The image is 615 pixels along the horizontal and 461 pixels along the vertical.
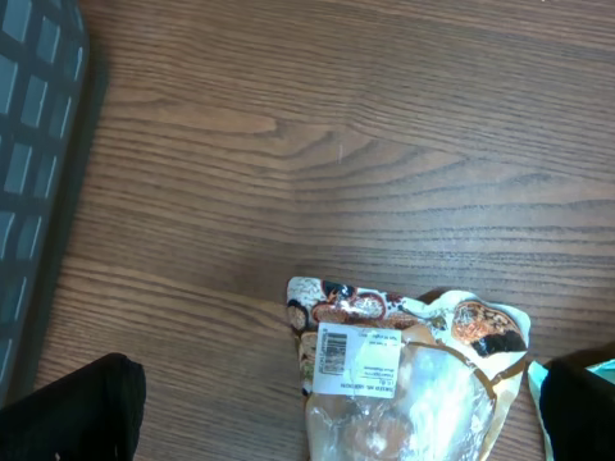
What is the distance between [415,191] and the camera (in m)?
0.272

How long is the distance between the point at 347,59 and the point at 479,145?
0.107 metres

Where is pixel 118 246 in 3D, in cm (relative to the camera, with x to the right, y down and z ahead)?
(-12.9, 1.1, 29.5)

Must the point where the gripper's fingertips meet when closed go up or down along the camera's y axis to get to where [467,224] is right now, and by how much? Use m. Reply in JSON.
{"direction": "up", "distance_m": 0.038}

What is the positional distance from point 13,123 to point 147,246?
4.28 inches

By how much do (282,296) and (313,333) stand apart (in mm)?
40

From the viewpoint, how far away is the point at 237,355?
0.918 ft

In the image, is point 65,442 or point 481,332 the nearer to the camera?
point 65,442

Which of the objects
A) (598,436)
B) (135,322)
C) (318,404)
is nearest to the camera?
(598,436)

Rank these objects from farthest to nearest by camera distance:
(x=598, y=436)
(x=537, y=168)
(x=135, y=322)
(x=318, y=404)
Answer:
(x=135, y=322) → (x=537, y=168) → (x=318, y=404) → (x=598, y=436)

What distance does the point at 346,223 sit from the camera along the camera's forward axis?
27.6 cm

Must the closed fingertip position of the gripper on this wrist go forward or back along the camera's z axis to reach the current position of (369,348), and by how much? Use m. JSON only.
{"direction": "forward", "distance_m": 0.141}

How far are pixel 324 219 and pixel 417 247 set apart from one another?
64mm

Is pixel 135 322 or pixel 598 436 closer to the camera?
pixel 598 436

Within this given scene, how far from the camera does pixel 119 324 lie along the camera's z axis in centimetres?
29.2

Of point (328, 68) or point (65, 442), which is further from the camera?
point (328, 68)

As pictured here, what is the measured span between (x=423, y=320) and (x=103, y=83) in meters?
0.272

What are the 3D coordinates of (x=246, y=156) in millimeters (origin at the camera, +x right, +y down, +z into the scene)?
(-41, -50, 288)

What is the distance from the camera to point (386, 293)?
250mm

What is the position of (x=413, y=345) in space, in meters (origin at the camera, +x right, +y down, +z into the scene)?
(0.063, 0.068, 0.244)

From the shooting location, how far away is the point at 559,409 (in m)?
0.085

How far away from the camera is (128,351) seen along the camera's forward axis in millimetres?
290

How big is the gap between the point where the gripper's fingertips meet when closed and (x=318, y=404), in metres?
0.159

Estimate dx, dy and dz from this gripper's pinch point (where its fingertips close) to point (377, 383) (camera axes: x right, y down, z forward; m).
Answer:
(0.034, 0.053, 0.139)

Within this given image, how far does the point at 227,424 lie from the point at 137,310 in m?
0.097

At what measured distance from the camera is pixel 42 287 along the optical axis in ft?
0.968

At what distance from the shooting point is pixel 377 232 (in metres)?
0.273
